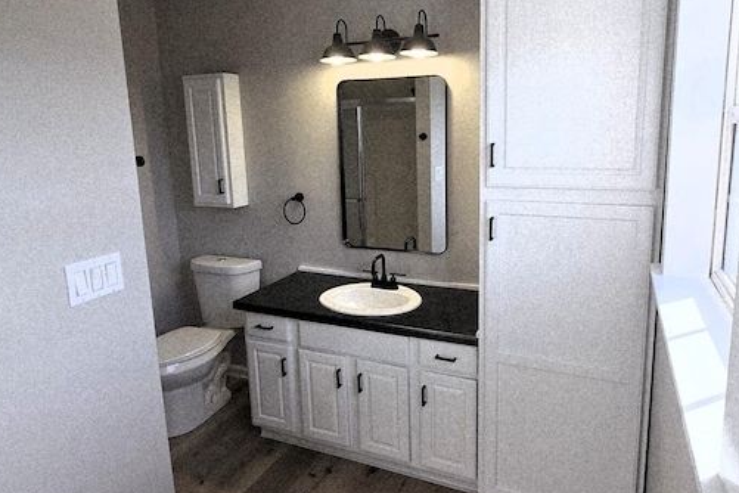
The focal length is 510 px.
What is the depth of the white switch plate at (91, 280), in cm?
144.7
